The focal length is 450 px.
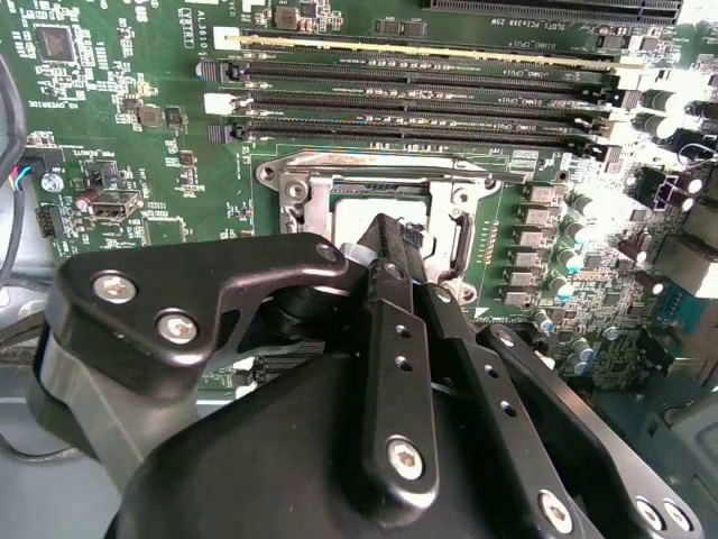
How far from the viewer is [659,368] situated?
22.1 cm

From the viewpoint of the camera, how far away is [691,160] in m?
0.179

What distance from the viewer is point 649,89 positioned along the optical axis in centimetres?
17.5

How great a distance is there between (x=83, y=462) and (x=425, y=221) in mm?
185

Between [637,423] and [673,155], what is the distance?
13.7 centimetres

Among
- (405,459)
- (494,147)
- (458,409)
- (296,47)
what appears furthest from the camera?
(494,147)

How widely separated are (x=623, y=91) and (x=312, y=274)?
0.136 metres

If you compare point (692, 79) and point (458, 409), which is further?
point (692, 79)

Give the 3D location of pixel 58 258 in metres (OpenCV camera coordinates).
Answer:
(-0.134, -0.004, 0.197)

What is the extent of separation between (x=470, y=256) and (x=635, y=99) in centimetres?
8.8

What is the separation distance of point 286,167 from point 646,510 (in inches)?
6.10

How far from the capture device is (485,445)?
3.03 inches

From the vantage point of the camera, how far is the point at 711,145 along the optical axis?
17.1 cm

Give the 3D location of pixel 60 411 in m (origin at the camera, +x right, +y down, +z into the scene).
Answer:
(-0.051, 0.025, 0.075)

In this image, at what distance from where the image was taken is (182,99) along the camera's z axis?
169mm

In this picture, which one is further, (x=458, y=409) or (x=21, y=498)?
(x=21, y=498)

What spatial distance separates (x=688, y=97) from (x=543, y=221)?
0.241ft

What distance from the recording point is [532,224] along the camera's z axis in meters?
0.194

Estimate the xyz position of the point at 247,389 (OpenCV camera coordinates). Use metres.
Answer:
(-0.054, 0.060, 0.217)

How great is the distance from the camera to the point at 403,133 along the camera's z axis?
0.578ft

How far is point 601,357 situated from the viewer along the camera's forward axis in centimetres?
24.1

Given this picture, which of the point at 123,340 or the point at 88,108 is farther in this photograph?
the point at 88,108

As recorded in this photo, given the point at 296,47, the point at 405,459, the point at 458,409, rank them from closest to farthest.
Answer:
the point at 405,459
the point at 458,409
the point at 296,47
